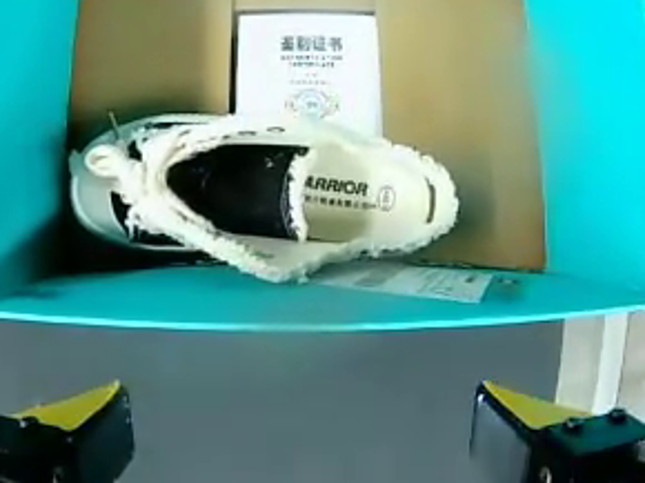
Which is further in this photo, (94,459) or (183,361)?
(183,361)

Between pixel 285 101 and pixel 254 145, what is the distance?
78mm

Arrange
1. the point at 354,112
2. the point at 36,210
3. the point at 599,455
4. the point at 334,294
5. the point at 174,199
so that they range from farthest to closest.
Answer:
the point at 354,112, the point at 36,210, the point at 174,199, the point at 334,294, the point at 599,455

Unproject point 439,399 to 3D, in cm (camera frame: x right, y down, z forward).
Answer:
(9.6, 12.9, 36.0)

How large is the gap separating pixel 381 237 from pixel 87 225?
198 millimetres

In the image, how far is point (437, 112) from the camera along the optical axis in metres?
0.34

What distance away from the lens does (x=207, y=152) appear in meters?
0.28

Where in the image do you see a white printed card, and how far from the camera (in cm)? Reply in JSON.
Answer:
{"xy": [308, 70], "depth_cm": 34.3}

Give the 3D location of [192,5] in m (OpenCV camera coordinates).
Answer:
(-0.104, -0.190, 0.333)

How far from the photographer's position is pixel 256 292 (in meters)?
0.24

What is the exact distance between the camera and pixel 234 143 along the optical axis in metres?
0.28

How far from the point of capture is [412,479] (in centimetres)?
36.2

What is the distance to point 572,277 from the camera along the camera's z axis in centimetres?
29.7

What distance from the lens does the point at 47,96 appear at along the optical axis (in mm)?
293

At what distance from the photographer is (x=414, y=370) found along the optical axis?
0.36 m

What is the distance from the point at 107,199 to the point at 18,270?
0.258ft

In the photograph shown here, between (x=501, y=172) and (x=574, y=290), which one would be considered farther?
(x=501, y=172)

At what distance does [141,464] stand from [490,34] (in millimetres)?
468
